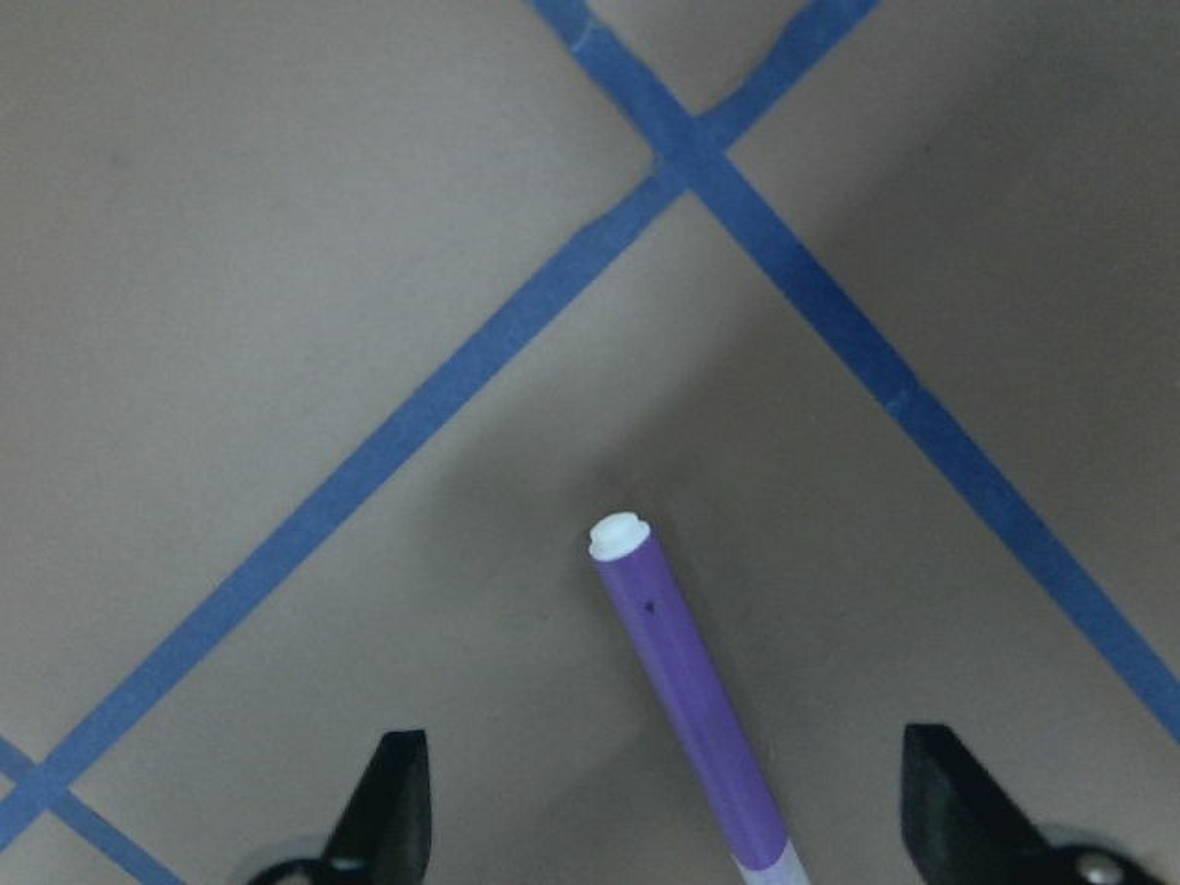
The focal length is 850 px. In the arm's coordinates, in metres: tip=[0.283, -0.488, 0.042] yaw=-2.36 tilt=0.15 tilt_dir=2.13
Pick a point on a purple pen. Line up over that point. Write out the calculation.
Purple pen: at (624, 548)
Spot straight below the gripper: (654, 650)
Gap right in the image ≈ -0.007 m
Gap up in the image ≈ 0.025 m
Image right, in the arm's axes = (cos(yaw), sin(yaw)) = (cos(-2.36), sin(-2.36)) = (-0.710, -0.704)
Image up, in the arm's axes = (-sin(yaw), cos(yaw)) = (0.704, -0.710)
Move = gap right × image right + gap up × image up = -0.007 × (-0.710, -0.704) + 0.025 × (0.704, -0.710) = (0.023, -0.013) m
Goal = tip + move = (0.283, -0.488) + (0.023, -0.013) = (0.306, -0.501) m
Length of the move = √(0.023² + (-0.013)²) = 0.026 m
Lined up already (within 0.02 m)? 0.026 ≥ 0.02, so no
